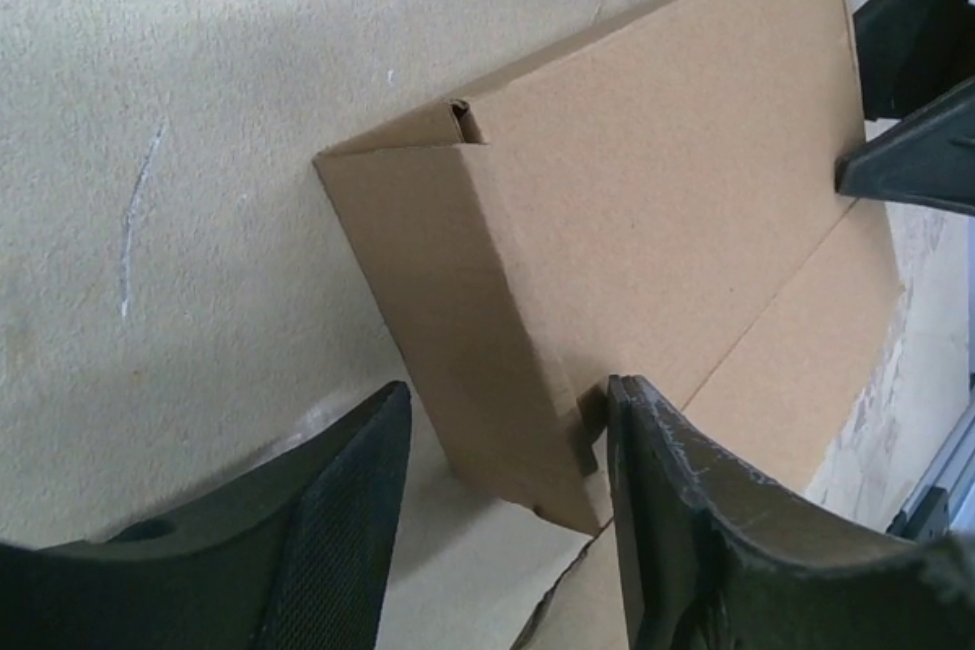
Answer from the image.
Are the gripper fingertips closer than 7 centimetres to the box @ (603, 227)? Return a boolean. True
